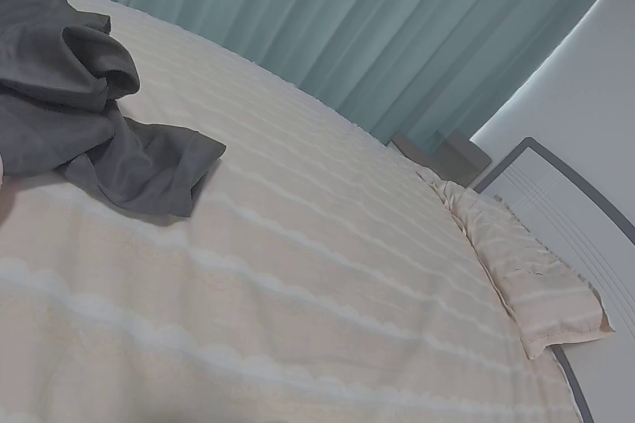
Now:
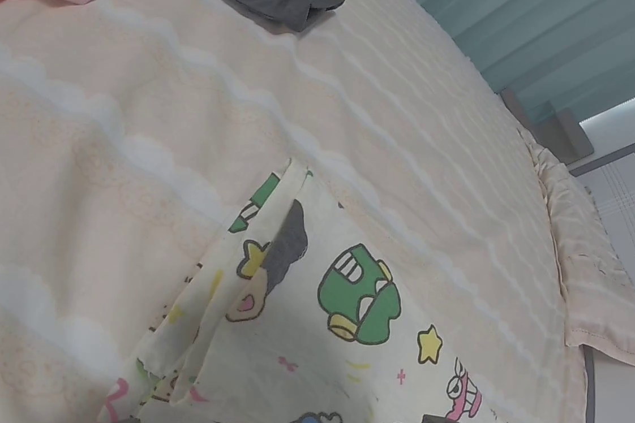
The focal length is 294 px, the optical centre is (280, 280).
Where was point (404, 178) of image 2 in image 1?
[329, 331]
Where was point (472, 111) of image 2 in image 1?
[373, 189]
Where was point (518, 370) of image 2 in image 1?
out of view
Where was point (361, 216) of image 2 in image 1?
[297, 408]
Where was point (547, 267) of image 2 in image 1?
[487, 301]
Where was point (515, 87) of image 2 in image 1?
[404, 130]
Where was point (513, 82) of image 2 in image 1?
[401, 127]
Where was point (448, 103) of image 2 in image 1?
[350, 199]
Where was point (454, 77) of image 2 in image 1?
[348, 160]
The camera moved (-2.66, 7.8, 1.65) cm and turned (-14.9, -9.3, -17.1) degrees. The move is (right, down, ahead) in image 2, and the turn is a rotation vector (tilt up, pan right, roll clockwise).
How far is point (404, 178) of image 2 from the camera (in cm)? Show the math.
In image 1: (329, 331)
Lens distortion: too large to triangulate
Depth ≈ 21.6 cm
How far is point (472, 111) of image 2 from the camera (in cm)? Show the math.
In image 1: (373, 189)
Lens distortion: too large to triangulate
Depth ≈ 43.9 cm
